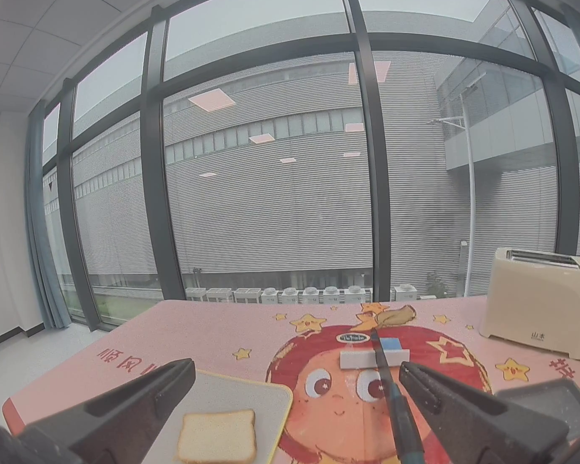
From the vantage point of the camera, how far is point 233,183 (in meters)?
1.411

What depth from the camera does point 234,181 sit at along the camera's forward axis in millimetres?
1408

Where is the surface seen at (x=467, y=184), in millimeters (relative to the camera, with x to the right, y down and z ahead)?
(1034, -309, 1060)

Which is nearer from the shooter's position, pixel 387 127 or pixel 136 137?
pixel 387 127

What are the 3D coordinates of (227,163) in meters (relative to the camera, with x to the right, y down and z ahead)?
(-0.411, -0.459, 1.401)

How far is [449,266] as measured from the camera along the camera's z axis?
1.137 m

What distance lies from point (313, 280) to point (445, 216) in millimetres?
900

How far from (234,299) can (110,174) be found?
1586 millimetres

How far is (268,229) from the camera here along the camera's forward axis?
1395mm

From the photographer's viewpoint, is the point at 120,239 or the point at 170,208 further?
the point at 120,239

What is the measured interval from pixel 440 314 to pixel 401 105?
3.848 ft

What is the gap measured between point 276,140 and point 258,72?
0.500 m

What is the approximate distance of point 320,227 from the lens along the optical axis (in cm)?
132.1

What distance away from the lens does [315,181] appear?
129.5 centimetres

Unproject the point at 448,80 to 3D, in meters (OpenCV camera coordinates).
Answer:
(0.936, -0.948, 1.002)

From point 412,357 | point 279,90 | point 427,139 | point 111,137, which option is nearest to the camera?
point 412,357

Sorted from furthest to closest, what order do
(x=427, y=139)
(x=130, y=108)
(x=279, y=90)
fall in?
(x=130, y=108), (x=279, y=90), (x=427, y=139)

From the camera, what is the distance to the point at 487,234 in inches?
41.87

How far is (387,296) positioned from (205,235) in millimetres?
1258

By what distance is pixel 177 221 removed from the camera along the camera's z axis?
5.064 feet

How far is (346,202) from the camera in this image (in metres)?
1.269

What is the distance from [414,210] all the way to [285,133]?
88.7 cm

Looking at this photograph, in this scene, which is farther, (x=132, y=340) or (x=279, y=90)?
(x=279, y=90)
